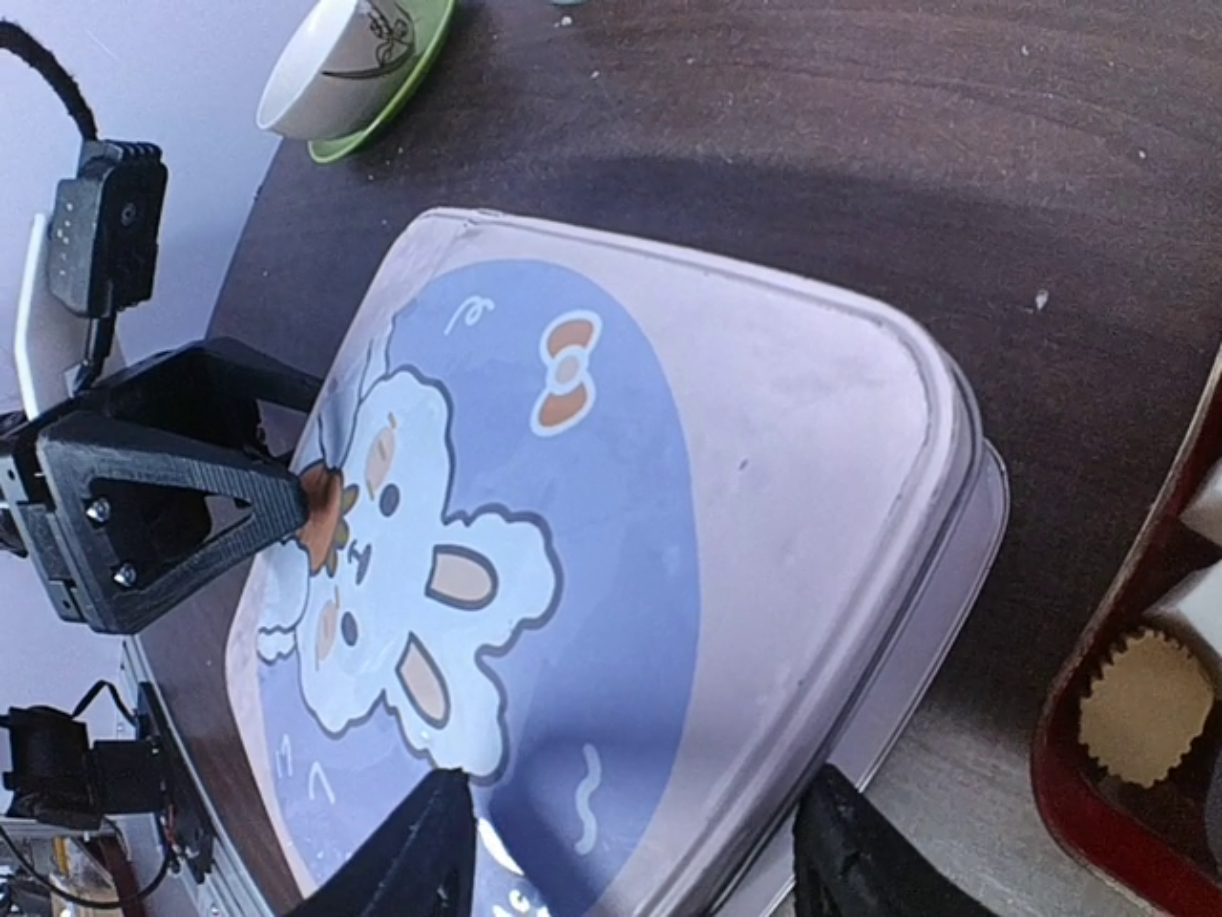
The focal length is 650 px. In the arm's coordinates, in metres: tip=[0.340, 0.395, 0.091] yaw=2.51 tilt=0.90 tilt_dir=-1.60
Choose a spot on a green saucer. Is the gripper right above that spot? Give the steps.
Green saucer: at (325, 151)
Spot straight below the gripper: (631, 800)
Gap right in the image ≈ -0.257 m
Gap up in the image ≈ 0.315 m
Image right, in the arm's axes = (cos(yaw), sin(yaw)) = (cos(2.51), sin(2.51)) = (-0.807, 0.590)
Image up, in the arm's axes = (-sin(yaw), cos(yaw)) = (-0.590, -0.807)
Move = gap right × image right + gap up × image up = -0.257 × (-0.807, 0.590) + 0.315 × (-0.590, -0.807) = (0.022, -0.406) m
Target = tip + move = (0.340, 0.395) + (0.022, -0.406) = (0.362, -0.011) m
Distance to move = √(0.022² + (-0.406)²) = 0.407 m
Lined up (within 0.02 m)? 0.407 ≥ 0.02, so no
